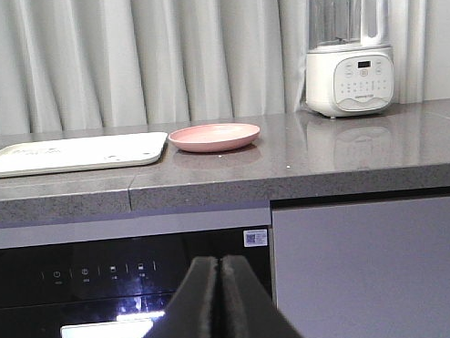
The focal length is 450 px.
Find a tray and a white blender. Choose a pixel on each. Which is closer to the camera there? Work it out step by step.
Tray: at (144, 152), depth ≈ 94.9 cm
White blender: at (349, 66), depth ≈ 110.2 cm
Depths: 94.9 < 110.2
Closer to the camera: tray
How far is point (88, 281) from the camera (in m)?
0.789
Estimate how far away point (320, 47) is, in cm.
116.9
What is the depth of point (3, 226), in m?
0.749
